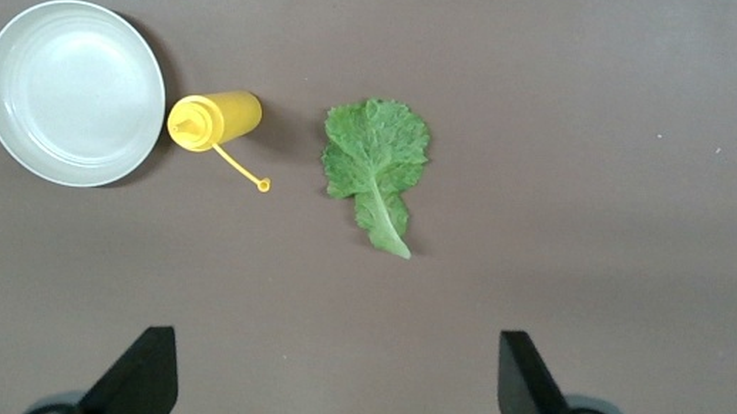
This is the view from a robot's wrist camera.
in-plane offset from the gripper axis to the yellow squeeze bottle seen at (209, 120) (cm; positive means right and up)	-13.0, 4.4
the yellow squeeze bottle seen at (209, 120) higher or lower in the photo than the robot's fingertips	higher
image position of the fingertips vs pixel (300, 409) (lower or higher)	higher
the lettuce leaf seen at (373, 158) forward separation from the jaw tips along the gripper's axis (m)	0.425
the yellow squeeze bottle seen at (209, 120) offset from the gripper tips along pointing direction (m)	0.311
